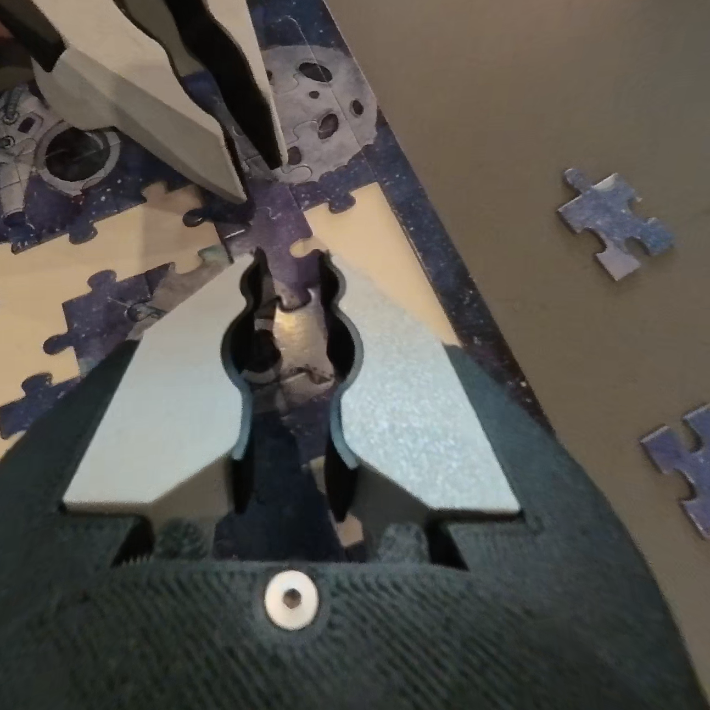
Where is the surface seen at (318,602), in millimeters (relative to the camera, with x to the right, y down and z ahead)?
(-5, 27, 55)

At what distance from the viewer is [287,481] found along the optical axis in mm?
147

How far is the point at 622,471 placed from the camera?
0.159m

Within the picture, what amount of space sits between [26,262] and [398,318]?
13.8cm

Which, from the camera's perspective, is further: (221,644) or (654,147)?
(654,147)

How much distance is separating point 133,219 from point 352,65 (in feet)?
0.348

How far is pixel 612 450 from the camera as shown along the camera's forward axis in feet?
0.524

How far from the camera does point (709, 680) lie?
15.5 centimetres

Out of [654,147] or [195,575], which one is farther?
[654,147]

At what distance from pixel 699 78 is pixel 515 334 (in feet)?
0.419

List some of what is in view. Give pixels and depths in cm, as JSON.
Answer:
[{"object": "gaps", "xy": [52, 269], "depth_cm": 14.5}, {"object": "tray", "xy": [399, 251], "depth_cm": 15.9}]

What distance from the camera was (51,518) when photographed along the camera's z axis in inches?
2.37

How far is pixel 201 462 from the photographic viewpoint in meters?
0.069

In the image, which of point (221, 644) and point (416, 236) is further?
point (416, 236)

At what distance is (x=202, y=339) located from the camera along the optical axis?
9.1 cm

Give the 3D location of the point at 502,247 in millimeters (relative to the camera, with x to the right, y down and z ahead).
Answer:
(51, -40, 163)

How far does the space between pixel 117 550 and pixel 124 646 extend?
0.013 meters

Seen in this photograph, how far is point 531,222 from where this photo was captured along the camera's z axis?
16.5cm
